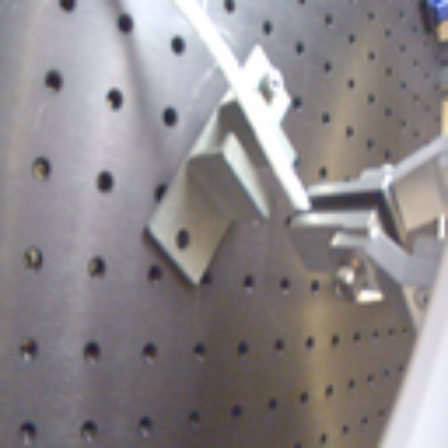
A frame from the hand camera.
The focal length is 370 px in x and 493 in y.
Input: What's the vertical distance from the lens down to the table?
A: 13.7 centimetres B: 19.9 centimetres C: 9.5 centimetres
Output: A
